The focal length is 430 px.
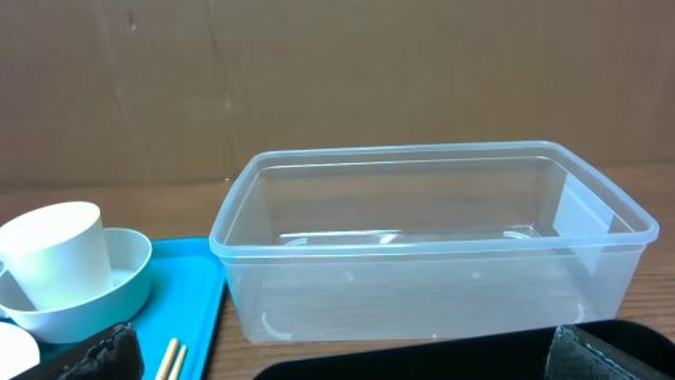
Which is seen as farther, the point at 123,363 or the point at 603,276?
the point at 603,276

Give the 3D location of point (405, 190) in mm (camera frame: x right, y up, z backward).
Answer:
(74, 0, -460)

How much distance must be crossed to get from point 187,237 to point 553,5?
53.5cm

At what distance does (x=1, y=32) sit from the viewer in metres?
0.554

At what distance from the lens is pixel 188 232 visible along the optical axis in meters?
0.511

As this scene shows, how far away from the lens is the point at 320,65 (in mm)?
569

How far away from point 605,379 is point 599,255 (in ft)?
0.829

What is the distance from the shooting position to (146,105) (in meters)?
0.596

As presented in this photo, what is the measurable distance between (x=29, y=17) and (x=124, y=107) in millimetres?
151

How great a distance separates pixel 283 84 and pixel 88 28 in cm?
25.7

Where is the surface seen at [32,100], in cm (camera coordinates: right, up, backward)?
(-42.7, 12.5, -59.6)

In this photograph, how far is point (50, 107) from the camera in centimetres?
60.1

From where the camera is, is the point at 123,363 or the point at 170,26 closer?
the point at 123,363

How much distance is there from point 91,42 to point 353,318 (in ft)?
1.635

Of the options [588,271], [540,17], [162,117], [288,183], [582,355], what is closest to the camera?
[582,355]

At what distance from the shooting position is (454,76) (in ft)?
1.883

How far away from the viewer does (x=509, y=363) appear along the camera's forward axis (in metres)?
0.280

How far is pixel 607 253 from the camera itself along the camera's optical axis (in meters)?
0.287

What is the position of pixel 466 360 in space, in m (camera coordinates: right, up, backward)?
(0.084, -0.111, -0.275)

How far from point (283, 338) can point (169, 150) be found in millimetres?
392

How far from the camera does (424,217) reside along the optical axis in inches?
18.67

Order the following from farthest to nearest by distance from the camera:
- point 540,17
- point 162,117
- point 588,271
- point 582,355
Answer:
point 162,117
point 540,17
point 588,271
point 582,355
